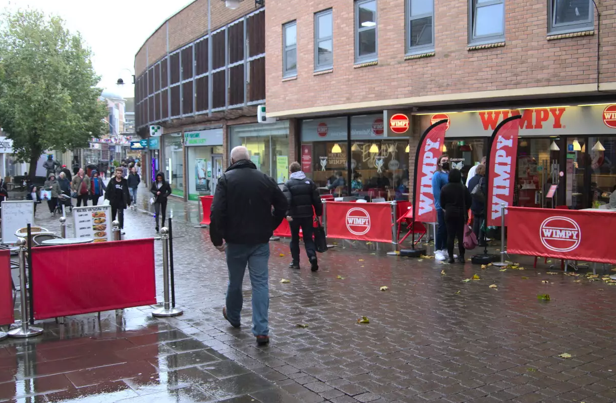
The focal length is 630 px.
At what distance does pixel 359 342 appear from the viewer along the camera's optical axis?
6.52 meters

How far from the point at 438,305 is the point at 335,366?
274 centimetres

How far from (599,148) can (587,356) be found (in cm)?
783

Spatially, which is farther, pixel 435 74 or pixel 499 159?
pixel 435 74

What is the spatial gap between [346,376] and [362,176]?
1280 cm

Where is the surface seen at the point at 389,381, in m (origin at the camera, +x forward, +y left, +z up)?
(5.33, -0.69, -1.54)

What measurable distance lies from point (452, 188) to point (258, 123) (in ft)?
44.8

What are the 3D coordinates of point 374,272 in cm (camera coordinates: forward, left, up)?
(1061, -114, -122)

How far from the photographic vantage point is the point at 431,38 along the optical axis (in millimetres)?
14592

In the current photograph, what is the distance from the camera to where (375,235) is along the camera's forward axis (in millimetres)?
13158

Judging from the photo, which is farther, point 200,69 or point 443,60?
point 200,69

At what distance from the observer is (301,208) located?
10934 mm

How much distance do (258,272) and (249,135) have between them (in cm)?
1831

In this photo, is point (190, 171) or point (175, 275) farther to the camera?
point (190, 171)

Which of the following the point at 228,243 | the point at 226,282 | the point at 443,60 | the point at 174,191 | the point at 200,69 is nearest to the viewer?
the point at 228,243

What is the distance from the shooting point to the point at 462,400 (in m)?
4.86

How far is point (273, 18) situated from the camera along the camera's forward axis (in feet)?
66.0

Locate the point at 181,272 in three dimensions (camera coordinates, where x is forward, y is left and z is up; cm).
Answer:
(1107, 219, -124)

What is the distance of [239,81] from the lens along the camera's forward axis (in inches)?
936

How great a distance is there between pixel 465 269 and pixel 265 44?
1275cm

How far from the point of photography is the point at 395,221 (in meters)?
12.8

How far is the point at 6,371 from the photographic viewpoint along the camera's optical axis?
231 inches

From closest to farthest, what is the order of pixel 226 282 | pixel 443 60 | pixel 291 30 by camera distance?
pixel 226 282
pixel 443 60
pixel 291 30
